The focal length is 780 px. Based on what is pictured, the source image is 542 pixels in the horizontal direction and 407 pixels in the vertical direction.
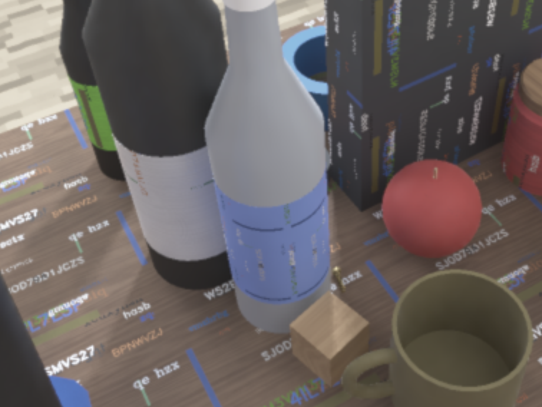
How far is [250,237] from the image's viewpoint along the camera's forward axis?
529 mm

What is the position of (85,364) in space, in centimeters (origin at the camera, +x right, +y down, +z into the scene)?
(-13.9, 12.1, 61.2)

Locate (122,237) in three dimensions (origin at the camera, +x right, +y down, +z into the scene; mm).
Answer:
(-127, 28, 691)

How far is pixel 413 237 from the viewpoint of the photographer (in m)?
0.61

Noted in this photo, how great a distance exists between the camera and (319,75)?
2.663ft

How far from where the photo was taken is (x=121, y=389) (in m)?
0.60

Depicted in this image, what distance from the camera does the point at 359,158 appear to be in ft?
2.09

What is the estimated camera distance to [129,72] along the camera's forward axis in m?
0.48

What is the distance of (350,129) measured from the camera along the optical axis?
0.63 m

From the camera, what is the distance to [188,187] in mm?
555

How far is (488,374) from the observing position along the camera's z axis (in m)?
0.57
